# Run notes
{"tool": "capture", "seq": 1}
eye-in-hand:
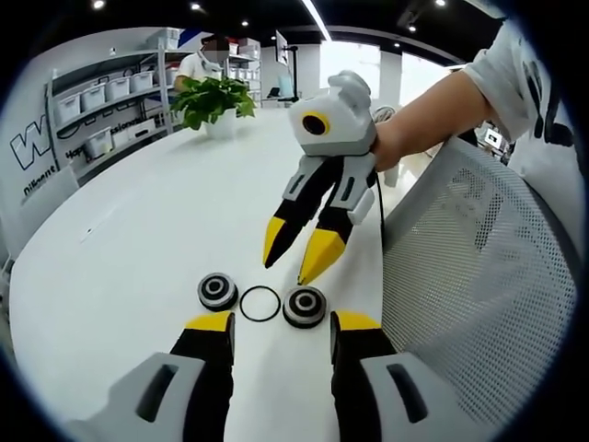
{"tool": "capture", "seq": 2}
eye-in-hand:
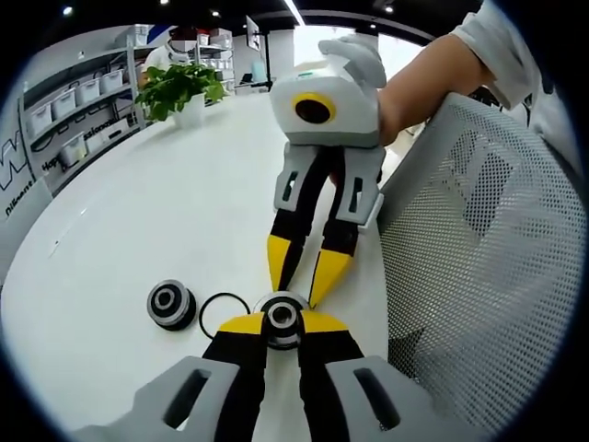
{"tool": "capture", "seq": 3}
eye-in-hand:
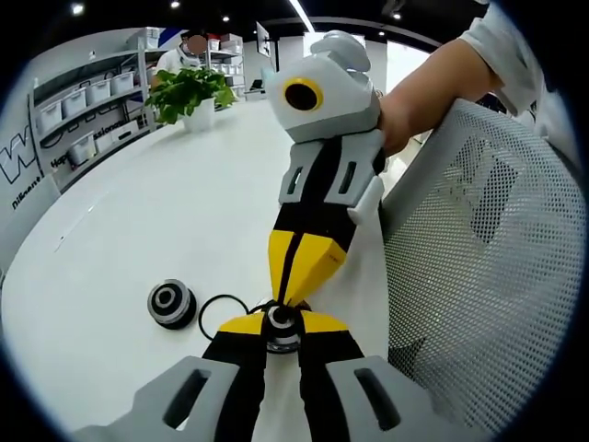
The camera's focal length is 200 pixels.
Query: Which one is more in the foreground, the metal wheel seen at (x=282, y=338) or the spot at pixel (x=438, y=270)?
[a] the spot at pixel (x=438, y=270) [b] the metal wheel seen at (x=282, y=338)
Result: [b] the metal wheel seen at (x=282, y=338)
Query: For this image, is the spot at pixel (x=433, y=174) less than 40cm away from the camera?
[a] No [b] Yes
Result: [b] Yes
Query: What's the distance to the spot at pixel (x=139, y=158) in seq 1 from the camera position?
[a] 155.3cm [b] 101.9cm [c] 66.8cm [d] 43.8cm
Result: [c] 66.8cm
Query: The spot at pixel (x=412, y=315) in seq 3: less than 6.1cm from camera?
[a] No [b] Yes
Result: [a] No
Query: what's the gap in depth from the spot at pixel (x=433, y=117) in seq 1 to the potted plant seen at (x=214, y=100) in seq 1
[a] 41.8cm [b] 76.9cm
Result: [a] 41.8cm
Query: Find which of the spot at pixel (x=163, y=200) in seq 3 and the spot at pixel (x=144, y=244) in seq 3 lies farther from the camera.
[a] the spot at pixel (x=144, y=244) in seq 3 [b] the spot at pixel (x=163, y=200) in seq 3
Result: [b] the spot at pixel (x=163, y=200) in seq 3
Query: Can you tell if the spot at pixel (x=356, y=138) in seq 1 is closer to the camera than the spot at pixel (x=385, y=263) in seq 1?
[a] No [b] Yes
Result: [b] Yes
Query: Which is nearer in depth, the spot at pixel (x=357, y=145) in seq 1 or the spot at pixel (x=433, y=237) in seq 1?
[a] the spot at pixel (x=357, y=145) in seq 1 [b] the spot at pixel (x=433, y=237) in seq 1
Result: [a] the spot at pixel (x=357, y=145) in seq 1
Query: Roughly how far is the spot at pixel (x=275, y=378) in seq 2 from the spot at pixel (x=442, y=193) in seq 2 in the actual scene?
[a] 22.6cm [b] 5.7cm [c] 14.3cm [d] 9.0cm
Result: [a] 22.6cm
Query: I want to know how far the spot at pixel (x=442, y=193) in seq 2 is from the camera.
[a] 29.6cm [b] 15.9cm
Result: [b] 15.9cm
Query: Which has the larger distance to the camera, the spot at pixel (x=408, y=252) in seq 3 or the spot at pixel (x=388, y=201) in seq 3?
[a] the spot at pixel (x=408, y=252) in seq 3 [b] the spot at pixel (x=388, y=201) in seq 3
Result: [b] the spot at pixel (x=388, y=201) in seq 3
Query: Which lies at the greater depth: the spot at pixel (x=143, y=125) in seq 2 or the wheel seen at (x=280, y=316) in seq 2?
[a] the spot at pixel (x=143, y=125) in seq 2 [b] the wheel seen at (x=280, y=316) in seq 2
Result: [a] the spot at pixel (x=143, y=125) in seq 2
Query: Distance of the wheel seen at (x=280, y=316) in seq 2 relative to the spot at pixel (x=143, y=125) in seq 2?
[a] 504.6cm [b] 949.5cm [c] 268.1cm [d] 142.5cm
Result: [c] 268.1cm
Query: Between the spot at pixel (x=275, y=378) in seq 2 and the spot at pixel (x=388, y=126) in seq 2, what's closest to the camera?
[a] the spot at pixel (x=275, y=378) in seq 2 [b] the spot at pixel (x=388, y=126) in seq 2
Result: [a] the spot at pixel (x=275, y=378) in seq 2
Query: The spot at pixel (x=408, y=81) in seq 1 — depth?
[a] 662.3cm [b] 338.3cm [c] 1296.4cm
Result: [b] 338.3cm
